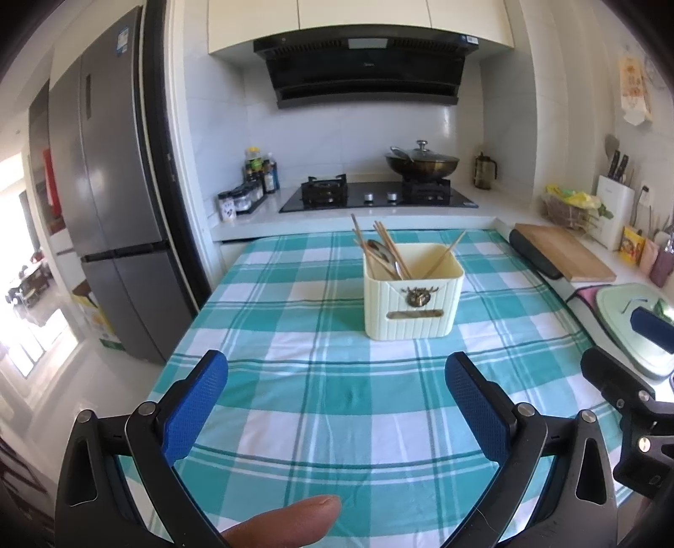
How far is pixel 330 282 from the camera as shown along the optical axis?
2.023 feet

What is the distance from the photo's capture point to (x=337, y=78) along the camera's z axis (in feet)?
2.988

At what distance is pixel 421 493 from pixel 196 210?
3.095ft

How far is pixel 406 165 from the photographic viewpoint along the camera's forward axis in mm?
902

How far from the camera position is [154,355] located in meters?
1.248

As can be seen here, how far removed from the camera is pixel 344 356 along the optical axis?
0.422 m

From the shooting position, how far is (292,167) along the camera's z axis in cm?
128.3

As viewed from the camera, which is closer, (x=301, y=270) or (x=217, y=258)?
(x=301, y=270)

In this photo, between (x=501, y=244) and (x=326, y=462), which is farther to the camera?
(x=501, y=244)

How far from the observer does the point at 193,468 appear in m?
0.245

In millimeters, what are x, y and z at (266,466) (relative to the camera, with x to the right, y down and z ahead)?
(-87, 238, 262)

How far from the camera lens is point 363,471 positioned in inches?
9.93

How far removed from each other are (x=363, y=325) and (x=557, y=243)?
0.615 metres

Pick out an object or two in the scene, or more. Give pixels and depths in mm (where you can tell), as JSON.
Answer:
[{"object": "cream ribbed utensil holder", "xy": [414, 292], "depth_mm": 380}, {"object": "fridge", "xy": [114, 211]}, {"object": "teal checked tablecloth", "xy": [320, 396], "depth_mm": 356}, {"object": "gas hob", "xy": [377, 194]}, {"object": "metal spoon", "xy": [381, 253], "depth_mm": 468}, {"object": "lidded wok", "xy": [422, 162], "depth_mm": 864}]

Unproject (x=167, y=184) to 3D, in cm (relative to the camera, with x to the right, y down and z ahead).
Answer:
(-56.1, -31.8, 70.3)

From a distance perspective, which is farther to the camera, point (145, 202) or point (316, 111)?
point (316, 111)

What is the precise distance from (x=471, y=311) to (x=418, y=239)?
0.346 meters

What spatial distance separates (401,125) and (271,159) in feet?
2.275
